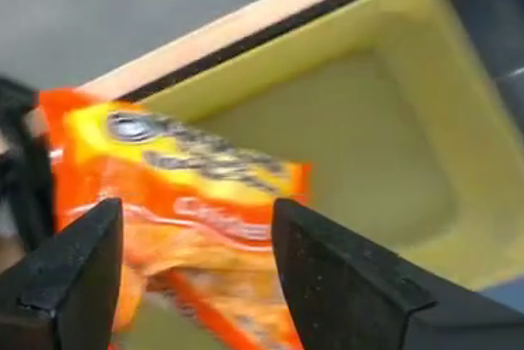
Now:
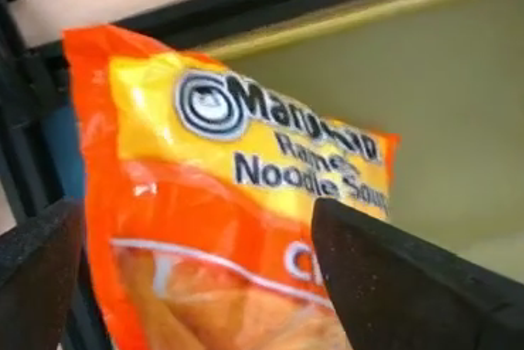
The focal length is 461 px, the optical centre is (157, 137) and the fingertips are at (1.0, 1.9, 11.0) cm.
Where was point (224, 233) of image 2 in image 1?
[137, 193]
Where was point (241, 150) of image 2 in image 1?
[150, 149]
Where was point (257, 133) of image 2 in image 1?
[163, 141]
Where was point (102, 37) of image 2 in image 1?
[63, 97]
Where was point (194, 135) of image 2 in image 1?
[117, 143]
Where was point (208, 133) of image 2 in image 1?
[127, 142]
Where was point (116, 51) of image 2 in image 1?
[72, 105]
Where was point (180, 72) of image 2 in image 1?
[109, 111]
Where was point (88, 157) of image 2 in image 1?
[59, 170]
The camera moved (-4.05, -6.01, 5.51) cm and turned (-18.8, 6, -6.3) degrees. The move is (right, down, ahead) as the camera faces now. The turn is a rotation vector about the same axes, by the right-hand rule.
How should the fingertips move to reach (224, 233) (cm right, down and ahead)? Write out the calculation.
Match in image 1: (137, 193)
Lens distortion: small
Corrected for the turn = (137, 193) rotated by (18.8, -6, 6.3) degrees = (90, 35)
Parallax in y = 35 − 233 = -198 px
Pixels from centre = 35 − 137 = -102 px
Depth = (focal length × move down − pixels from centre × move ahead) ÷ parallax = (461 × (-6.01) − (-102) × 5.51) ÷ (-198) = (-2770.61 − (-562.02)) ÷ (-198) = -2208.59 ÷ (-198) = 11.2 cm
Right of the camera = (x − centre x) × depth ÷ focal length = (224 − 157) × 11.2 ÷ 461 = 1.6 cm
Down from the camera = (y − centre y) × depth ÷ focal length = (233 − 137) × 11.2 ÷ 461 = 2.3 cm
From the fingertips = (right, down, depth) − fingertips = (1.6, 2.3, 11.2) − (1.0, 1.9, 11.0) = (0.6, 0.4, 0.2) cm
Between the fingers? yes
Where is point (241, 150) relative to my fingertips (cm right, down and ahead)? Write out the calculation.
Match in image 1: (150, 149)
Lens distortion: small
Corrected for the turn = (150, 149) rotated by (18.8, -6, 6.3) degrees = (107, -11)
Parallax in y = -11 − 150 = -161 px
Pixels from centre = -11 − 137 = -148 px
Depth = (focal length × move down − pixels from centre × move ahead) ÷ parallax = (461 × (-6.01) − (-148) × 5.51) ÷ (-161) = (-2770.61 − (-815.48)) ÷ (-161) = -1955.13 ÷ (-161) = 12.1 cm
Right of the camera = (x − centre x) × depth ÷ focal length = (241 − 157) × 12.1 ÷ 461 = 2.2 cm
Down from the camera = (y − centre y) × depth ÷ focal length = (150 − 137) × 12.1 ÷ 461 = 0.3 cm
From the fingertips = (right, down, depth) − fingertips = (2.2, 0.3, 12.1) − (1.0, 1.9, 11.0) = (1.2, -1.6, 1.1) cm
Between the fingers? no
